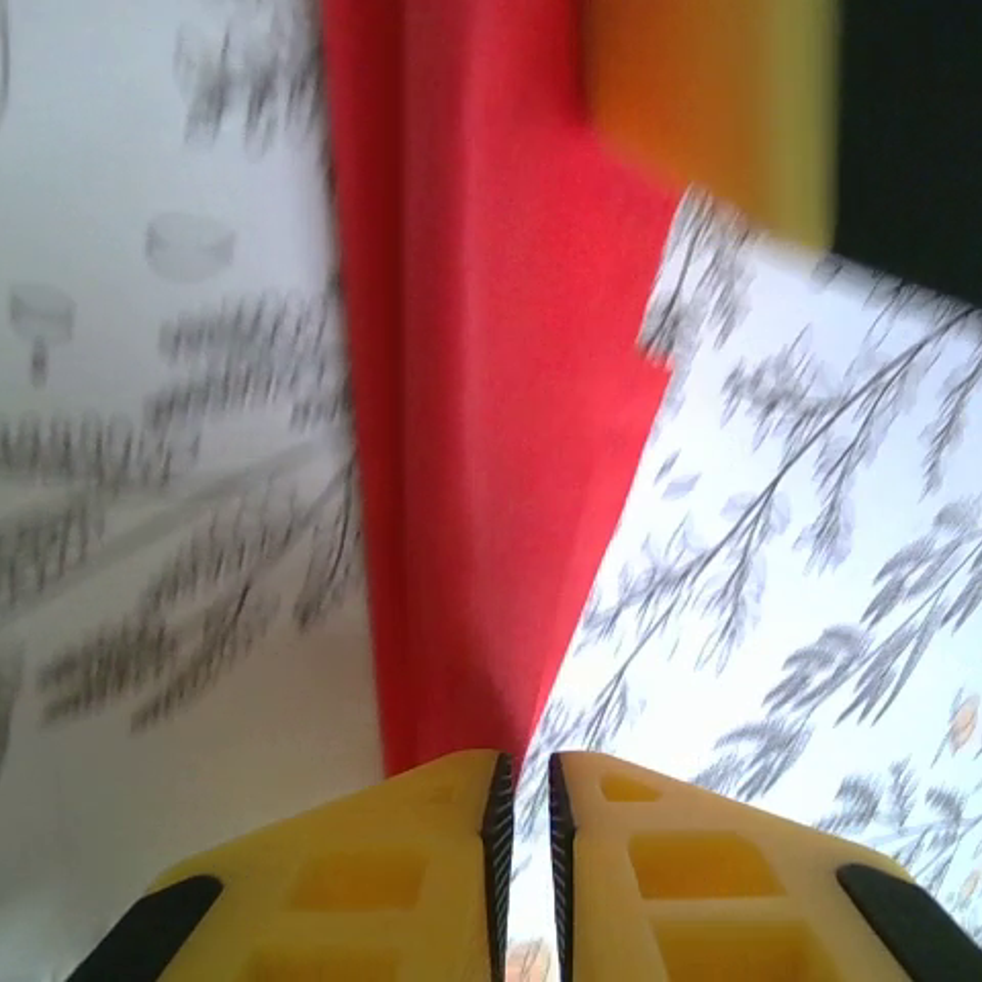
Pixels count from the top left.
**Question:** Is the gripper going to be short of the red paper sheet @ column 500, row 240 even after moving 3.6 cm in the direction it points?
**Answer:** no

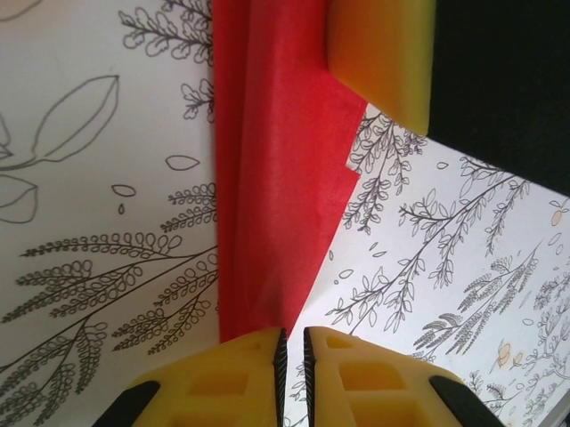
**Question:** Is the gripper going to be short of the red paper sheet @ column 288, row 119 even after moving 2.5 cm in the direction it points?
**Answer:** no

